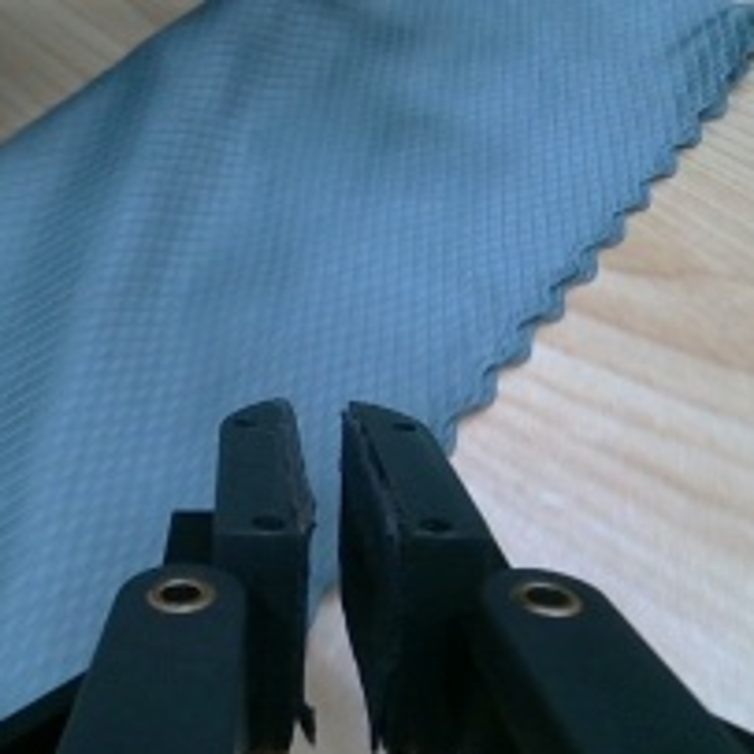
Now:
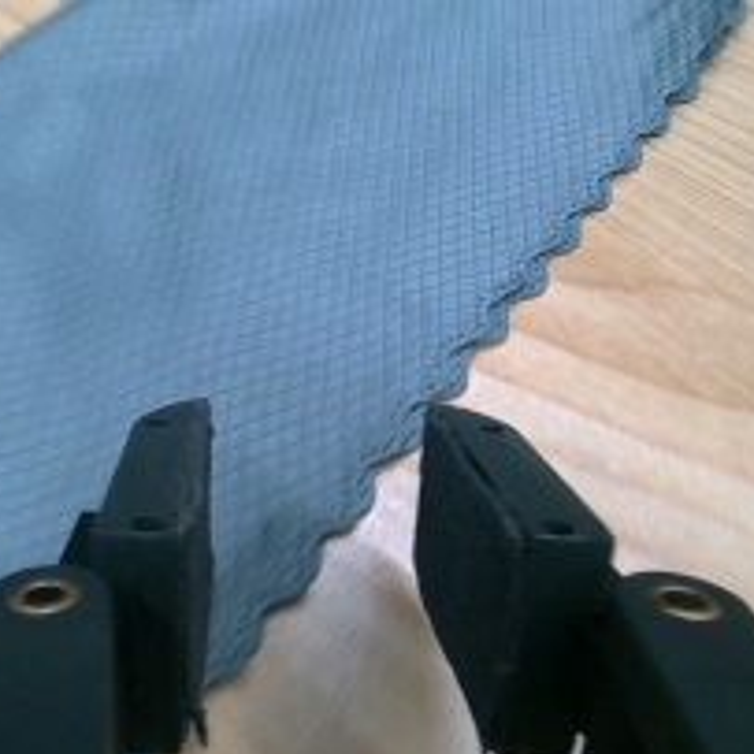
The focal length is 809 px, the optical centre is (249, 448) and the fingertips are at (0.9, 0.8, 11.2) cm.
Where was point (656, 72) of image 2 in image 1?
[689, 92]
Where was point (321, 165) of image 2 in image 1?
[398, 169]
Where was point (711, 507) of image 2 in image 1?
[742, 456]
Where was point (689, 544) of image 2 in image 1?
[724, 485]
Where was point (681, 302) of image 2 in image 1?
[714, 288]
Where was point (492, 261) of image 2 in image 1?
[549, 252]
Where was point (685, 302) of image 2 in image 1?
[717, 288]
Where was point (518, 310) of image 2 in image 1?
[572, 293]
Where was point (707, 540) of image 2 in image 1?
[740, 482]
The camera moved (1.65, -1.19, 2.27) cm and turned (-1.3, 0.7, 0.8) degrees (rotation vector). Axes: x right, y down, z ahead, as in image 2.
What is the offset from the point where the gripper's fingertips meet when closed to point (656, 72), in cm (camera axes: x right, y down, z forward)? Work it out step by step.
Same point in image 1: (689, 92)
Lens distortion: small
With the camera's turn undone = (689, 92) rotated by (1.3, -0.7, -0.8) degrees = (676, 66)
Shift in x = 676 − 656 = 20 px
Pixels from centre = 676 − 249 = 427 px
Depth = (focal length × move right − pixels from centre × move ahead) / shift = (809 × 1.65 − 427 × 2.27) / 20 = (1334.85 − 969.29) / 20 = 365.56 / 20 = 18.3 cm
Right of the camera = (x − centre x) × depth / focal length = (656 − 249) × 18.3 / 809 = 9.2 cm
Down from the camera = (y − centre y) × depth / focal length = (72 − 448) × 18.3 / 809 = -8.5 cm
Offset = (right, down, depth) − fingertips = (9.2, -8.5, 18.3) − (0.9, 0.8, 11.2) = (8.3, -9.3, 7.1) cm
Would closing now pinch that exact spot? no
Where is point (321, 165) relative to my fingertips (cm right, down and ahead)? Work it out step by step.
Same point in image 1: (398, 169)
Lens distortion: small
With the camera's turn undone = (398, 169) rotated by (1.3, -0.7, -0.8) degrees = (385, 147)
Shift in x = 385 − 321 = 64 px
Pixels from centre = 385 − 249 = 136 px
Depth = (focal length × move right − pixels from centre × move ahead) / shift = (809 × 1.65 − 136 × 2.27) / 64 = (1334.85 − 308.72) / 64 = 1026.13 / 64 = 16.0 cm
Right of the camera = (x − centre x) × depth / focal length = (321 − 249) × 16.0 / 809 = 1.4 cm
Down from the camera = (y − centre y) × depth / focal length = (165 − 448) × 16.0 / 809 = -5.6 cm
Offset = (right, down, depth) − fingertips = (1.4, -5.6, 16.0) − (0.9, 0.8, 11.2) = (0.5, -6.4, 4.8) cm
Would closing now pinch that exact spot? no
